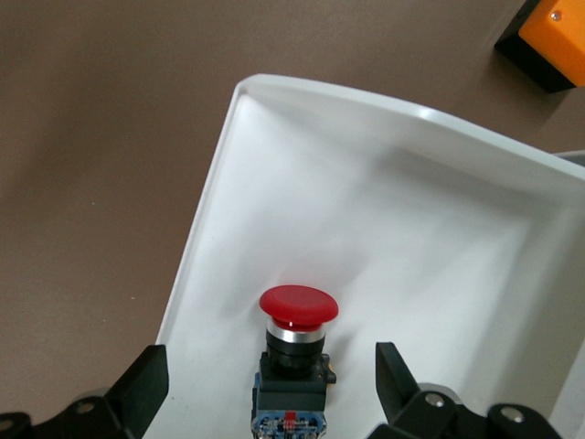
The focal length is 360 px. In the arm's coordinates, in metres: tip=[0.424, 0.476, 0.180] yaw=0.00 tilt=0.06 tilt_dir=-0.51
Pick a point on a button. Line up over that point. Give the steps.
Button: at (294, 353)
Where the gripper would land: (271, 347)
Error right in the image ≈ 0.011 m
Error up in the image ≈ -0.001 m
Image right, in the arm's axes = (cos(yaw), sin(yaw)) = (cos(0.00), sin(0.00)) = (1.000, 0.000)
Image up, in the arm's axes = (-sin(yaw), cos(yaw)) = (0.000, 1.000)
Move = error right × image right + error up × image up = 0.011 × (1.000, 0.000) + (-0.001) × (0.000, 1.000) = (0.011, -0.001) m
New position = tip + move = (0.424, 0.476) + (0.011, -0.001) = (0.435, 0.475) m
Length of the move = √(0.011² + (-0.001)²) = 0.011 m
Lined up before moving (within 0.02 m)? 0.011 < 0.02, so yes
